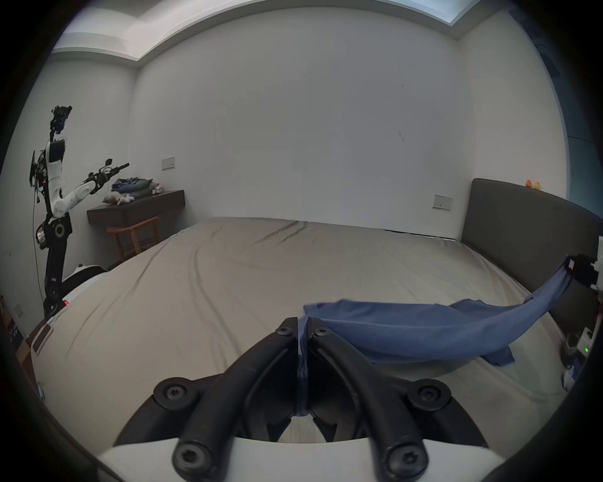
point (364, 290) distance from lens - 53 cm.
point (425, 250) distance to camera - 84 cm.
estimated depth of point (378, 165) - 100 cm.
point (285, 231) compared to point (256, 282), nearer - Point (256, 282).
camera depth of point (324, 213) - 116 cm.
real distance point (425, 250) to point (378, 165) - 59 cm.
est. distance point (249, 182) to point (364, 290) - 100 cm.
